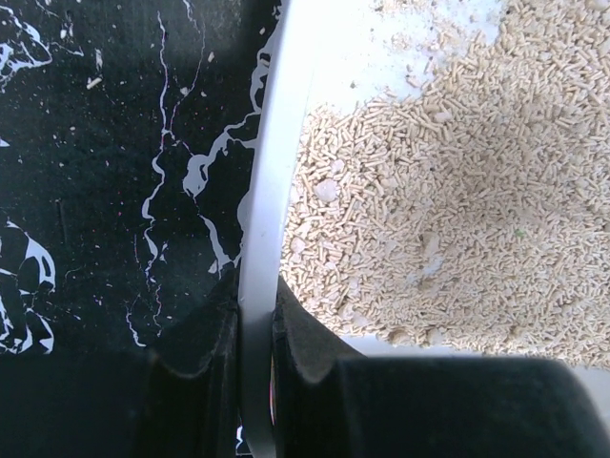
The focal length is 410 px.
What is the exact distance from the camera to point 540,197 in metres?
0.223

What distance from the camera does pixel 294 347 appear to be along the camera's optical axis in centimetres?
8.0

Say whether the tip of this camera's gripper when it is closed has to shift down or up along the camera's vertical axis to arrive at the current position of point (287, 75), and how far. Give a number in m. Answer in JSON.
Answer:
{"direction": "up", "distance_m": 0.058}

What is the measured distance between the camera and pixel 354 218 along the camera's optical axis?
8.14 inches

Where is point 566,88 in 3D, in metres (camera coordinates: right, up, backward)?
(0.120, 0.065, -0.202)

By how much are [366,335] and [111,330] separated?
0.139 m

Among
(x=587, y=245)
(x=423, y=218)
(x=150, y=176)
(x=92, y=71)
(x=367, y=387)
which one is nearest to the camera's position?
(x=367, y=387)

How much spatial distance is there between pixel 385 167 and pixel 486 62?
63mm

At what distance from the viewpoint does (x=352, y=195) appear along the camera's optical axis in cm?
20.2

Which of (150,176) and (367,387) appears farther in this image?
(150,176)

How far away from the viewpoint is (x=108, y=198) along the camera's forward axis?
0.185m

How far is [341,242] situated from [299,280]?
2.8cm

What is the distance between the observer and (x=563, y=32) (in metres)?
0.193

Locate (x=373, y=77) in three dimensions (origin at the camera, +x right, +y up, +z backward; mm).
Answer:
(29, 66, -184)

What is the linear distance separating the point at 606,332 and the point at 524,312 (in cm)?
6.0

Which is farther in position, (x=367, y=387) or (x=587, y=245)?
(x=587, y=245)

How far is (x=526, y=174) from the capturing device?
216 millimetres

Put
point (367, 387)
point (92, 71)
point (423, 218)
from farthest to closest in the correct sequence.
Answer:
point (423, 218) > point (92, 71) > point (367, 387)

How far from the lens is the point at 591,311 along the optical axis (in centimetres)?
26.1

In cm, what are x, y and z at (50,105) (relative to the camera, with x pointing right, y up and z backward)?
(-10.9, 5.3, -16.5)

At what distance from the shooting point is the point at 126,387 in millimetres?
31

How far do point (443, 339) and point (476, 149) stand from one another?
11.1 cm

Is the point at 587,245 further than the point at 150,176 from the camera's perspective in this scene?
Yes

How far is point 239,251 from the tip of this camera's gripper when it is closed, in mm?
63

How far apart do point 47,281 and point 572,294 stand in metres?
0.289

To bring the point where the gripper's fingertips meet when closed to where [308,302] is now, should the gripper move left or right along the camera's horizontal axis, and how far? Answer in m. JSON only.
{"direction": "right", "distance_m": 0.020}

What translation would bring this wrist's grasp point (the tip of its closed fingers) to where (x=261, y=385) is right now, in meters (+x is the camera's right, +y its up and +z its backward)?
(0.007, -0.022, 0.039)
